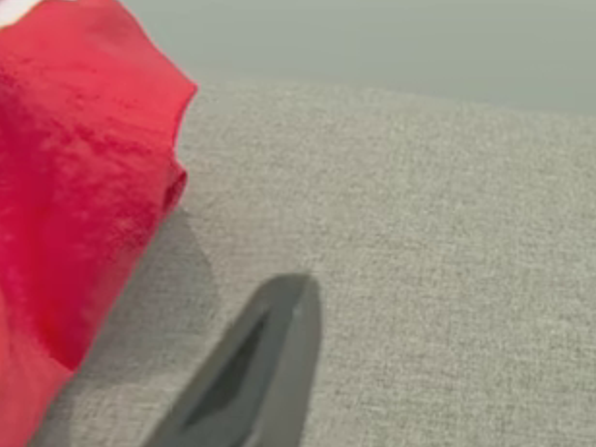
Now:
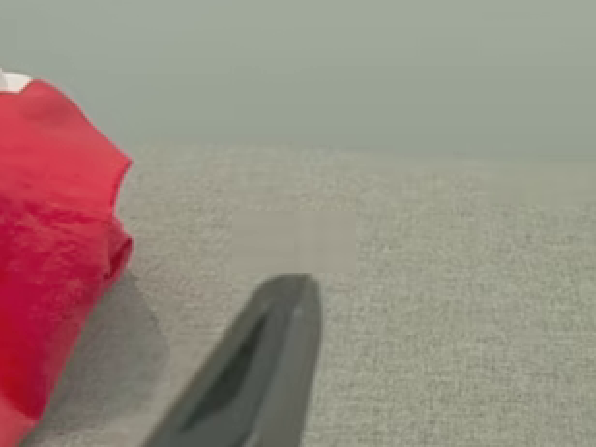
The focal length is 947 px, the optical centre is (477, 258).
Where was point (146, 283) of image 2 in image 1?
[198, 222]
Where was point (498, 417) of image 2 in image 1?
[584, 407]
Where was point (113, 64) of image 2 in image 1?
out of view
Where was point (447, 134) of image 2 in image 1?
[510, 81]
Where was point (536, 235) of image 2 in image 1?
out of view
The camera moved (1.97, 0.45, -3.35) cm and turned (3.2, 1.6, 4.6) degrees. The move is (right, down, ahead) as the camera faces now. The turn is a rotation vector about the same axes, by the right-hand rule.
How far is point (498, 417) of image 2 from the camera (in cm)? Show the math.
Same point in image 1: (584, 407)
Lens distortion: small
Without the rotation = (584, 407) rotated by (-3.2, -1.6, -4.6) degrees = (572, 453)
Parallax in x = 572 - 498 = 74 px
Pixels from centre = 572 - 477 = 95 px
Depth = (focal length * move right - pixels from centre * move ahead) / parallax = (947 * 1.97 - 95 * (-3.35)) / 74 = (1865.59 - (-318.25)) / 74 = 2183.84 / 74 = 29.5 cm
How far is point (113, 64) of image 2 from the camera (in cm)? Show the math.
Same point in image 1: out of view, so can't triangulate
Estimated depth: about 74.0 cm
